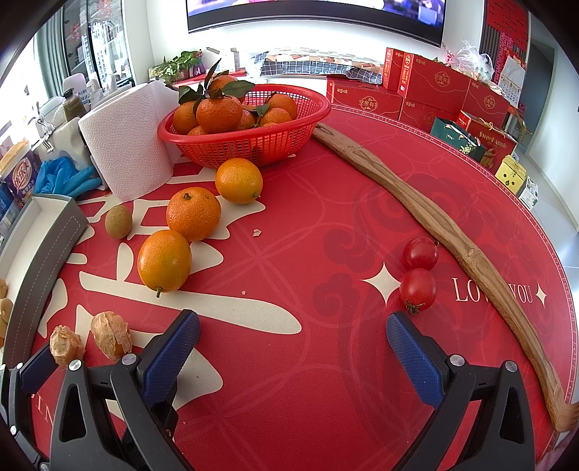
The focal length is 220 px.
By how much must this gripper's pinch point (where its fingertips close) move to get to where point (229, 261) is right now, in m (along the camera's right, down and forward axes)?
(-0.040, -0.028, 0.008)

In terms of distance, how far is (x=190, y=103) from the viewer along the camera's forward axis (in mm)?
172

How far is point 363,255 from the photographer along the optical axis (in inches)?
5.53

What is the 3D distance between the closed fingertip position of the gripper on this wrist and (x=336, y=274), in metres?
0.033

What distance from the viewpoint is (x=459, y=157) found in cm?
24.2

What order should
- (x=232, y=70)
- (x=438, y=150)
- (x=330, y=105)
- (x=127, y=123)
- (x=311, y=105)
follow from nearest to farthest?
(x=127, y=123), (x=330, y=105), (x=311, y=105), (x=438, y=150), (x=232, y=70)

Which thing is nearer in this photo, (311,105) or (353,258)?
(353,258)

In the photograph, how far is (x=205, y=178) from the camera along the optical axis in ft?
0.621

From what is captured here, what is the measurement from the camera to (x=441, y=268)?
13.3cm

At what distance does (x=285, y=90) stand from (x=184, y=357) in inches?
11.22

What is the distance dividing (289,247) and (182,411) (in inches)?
4.66

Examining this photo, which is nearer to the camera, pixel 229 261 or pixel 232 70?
pixel 229 261

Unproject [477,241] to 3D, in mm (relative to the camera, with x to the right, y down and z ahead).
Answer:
(165, -6, 149)

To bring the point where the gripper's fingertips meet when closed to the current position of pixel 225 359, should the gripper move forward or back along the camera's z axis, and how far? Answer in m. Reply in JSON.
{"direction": "back", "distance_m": 0.027}

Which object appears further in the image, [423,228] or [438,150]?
[438,150]

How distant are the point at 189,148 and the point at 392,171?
7.52 inches

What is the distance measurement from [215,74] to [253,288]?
20.8 centimetres

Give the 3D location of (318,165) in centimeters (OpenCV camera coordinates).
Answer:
(2.5, -7.7, 20.0)

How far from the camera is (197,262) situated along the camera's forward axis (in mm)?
137

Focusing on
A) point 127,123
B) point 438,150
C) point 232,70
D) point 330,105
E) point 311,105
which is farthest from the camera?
point 232,70

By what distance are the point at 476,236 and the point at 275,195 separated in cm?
18.4

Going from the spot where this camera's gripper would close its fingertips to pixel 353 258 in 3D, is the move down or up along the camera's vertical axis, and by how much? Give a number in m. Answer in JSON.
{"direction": "up", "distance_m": 0.029}

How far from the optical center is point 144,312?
4.49 inches

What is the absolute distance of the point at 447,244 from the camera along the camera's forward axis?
0.139m

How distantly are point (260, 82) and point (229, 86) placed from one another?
130.2 centimetres

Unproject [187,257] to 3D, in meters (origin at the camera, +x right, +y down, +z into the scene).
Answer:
(-0.058, 0.005, 0.115)

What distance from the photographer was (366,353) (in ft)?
0.340
